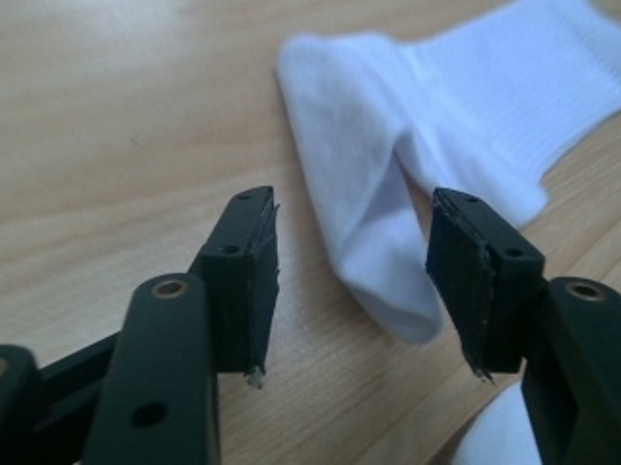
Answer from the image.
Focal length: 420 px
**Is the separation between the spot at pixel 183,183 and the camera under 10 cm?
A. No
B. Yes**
A

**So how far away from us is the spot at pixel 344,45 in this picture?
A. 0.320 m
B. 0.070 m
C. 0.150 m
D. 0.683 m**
C

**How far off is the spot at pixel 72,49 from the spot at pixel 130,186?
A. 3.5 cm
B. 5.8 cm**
B

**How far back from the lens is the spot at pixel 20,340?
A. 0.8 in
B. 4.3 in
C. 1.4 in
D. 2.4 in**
B

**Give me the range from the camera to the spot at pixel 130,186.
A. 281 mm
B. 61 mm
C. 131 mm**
C

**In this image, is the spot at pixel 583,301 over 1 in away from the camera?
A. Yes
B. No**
A

